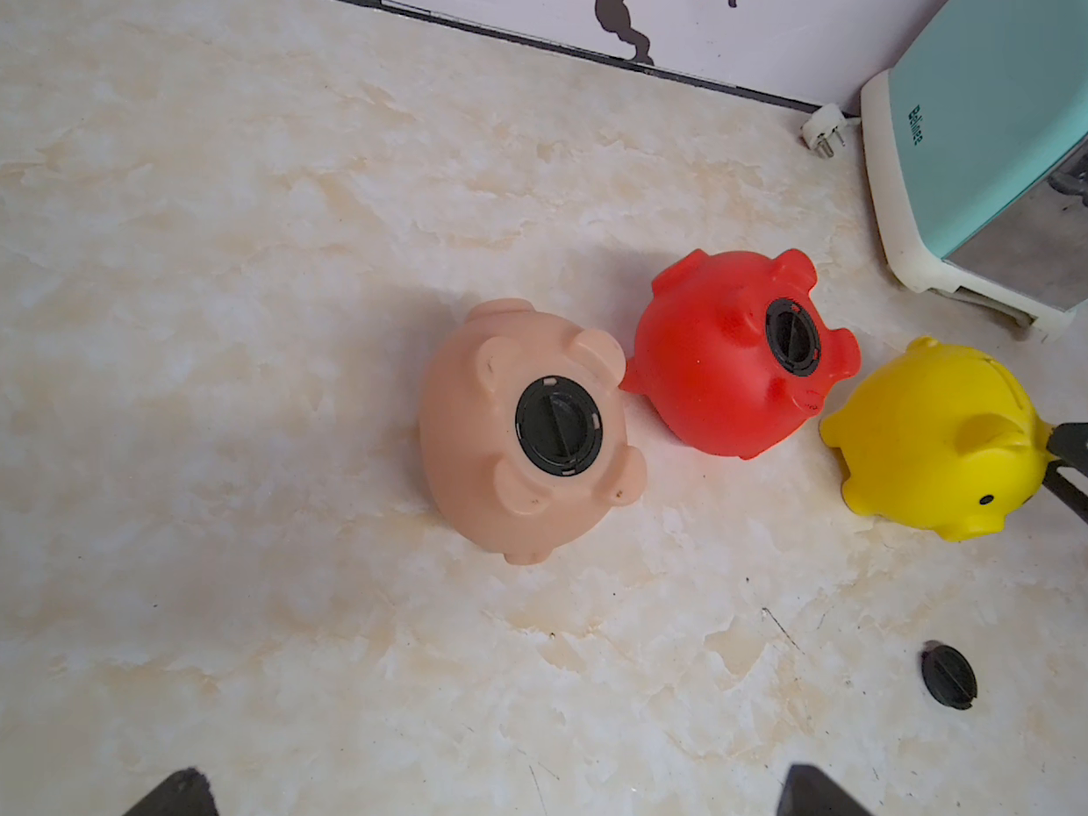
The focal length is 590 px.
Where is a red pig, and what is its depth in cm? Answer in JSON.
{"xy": [737, 367], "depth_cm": 31.8}
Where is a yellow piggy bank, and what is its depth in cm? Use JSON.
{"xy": [941, 436], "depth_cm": 35.4}
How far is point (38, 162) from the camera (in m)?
0.347
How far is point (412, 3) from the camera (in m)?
0.511
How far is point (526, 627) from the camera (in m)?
0.325
